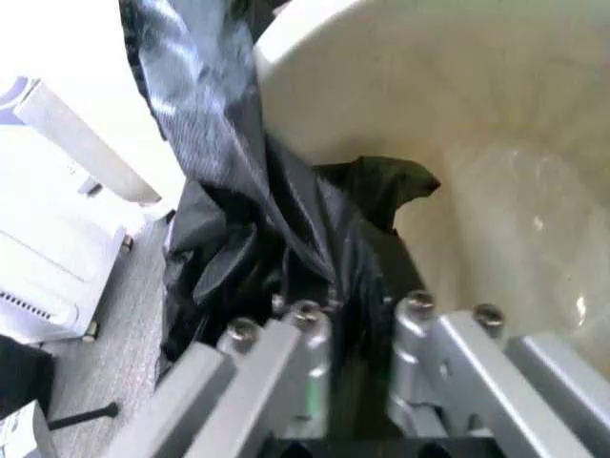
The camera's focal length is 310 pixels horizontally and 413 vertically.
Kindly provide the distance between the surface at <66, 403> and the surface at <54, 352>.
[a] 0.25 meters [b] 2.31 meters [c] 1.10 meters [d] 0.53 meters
a
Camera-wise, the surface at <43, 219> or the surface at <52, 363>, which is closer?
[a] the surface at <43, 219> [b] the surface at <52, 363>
a
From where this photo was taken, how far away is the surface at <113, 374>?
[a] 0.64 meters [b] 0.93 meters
b
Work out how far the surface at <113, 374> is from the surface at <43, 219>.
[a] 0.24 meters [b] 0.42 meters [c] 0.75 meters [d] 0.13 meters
b
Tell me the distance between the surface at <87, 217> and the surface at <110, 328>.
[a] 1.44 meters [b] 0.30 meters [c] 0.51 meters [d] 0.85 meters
b
